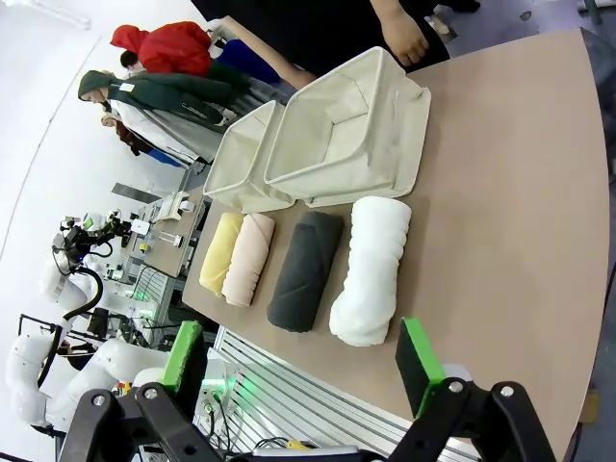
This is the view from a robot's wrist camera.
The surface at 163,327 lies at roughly 2.014 m from the camera.
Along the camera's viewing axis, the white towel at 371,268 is 0.457 m out.
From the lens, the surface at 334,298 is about 0.588 m away.
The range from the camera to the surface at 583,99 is 0.330 m.
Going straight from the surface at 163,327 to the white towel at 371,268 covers 1.924 m.
